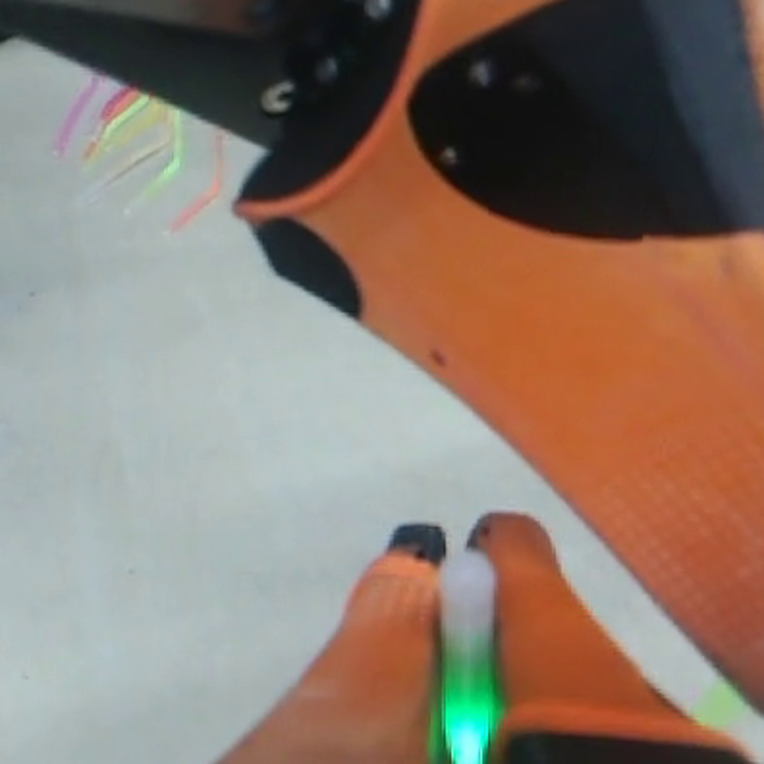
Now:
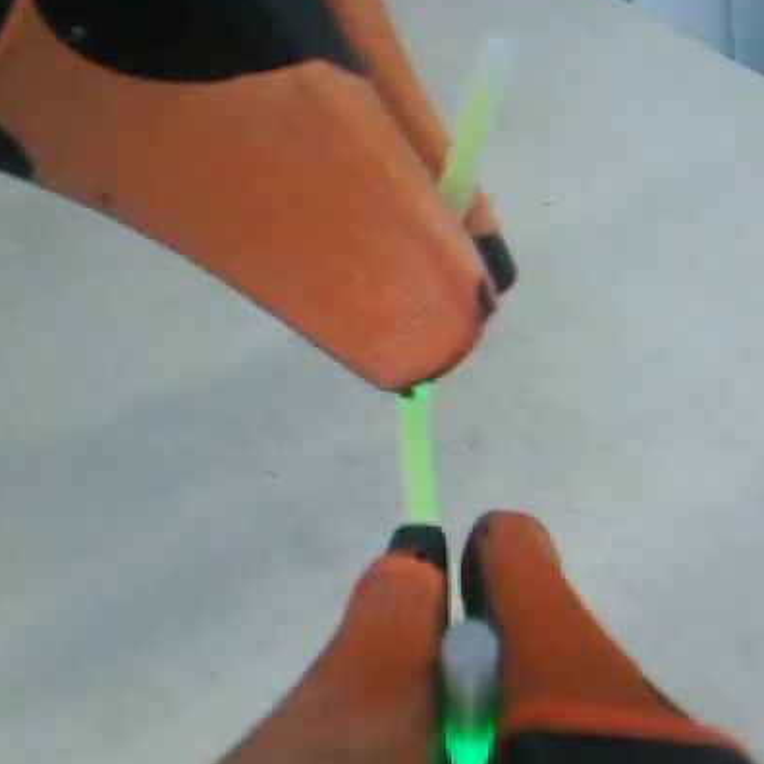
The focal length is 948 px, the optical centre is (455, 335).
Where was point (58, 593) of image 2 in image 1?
[236, 598]
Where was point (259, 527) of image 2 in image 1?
hidden
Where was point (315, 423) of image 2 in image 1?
[494, 494]
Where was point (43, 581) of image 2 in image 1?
[224, 583]
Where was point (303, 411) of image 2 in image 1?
[484, 480]
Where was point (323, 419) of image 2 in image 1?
[502, 492]
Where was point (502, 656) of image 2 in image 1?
on the gripper
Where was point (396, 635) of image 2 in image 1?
on the gripper
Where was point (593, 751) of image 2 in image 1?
on the gripper
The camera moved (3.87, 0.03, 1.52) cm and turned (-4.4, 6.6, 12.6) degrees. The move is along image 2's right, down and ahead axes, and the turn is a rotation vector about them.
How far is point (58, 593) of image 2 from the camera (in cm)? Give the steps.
Match in image 1: (236, 598)
Lens distortion: small
Without the rotation = (236, 598) rotated by (4.4, -6.6, -12.6) degrees = (180, 582)
Shift in x = 180 - 58 = 122 px
Pixels from centre = 180 - 455 = -275 px
Depth = (focal length × move right - pixels from centre × move ahead) / shift = (948 × 3.87 - (-275) × 1.52) / 122 = (3668.76 - (-418)) / 122 = 4086.76 / 122 = 33.5 cm
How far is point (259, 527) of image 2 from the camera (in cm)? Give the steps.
Match in image 1: hidden, so can't triangulate
Estimated depth ≈ 36.0 cm
